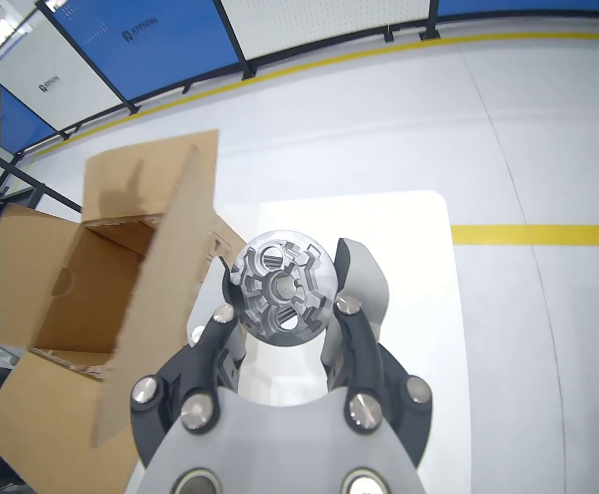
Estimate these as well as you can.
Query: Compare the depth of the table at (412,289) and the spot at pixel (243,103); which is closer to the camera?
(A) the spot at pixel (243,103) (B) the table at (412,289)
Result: B
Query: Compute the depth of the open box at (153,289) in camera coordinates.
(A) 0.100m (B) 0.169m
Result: B
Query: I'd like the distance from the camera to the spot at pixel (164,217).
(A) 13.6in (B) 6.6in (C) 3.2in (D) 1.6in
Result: B
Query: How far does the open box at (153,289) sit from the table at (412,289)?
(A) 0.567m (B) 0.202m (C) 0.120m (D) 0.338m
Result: D
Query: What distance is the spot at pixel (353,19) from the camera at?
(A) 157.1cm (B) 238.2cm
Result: A
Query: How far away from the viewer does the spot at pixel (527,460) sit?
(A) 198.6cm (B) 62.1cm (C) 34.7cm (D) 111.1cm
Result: B
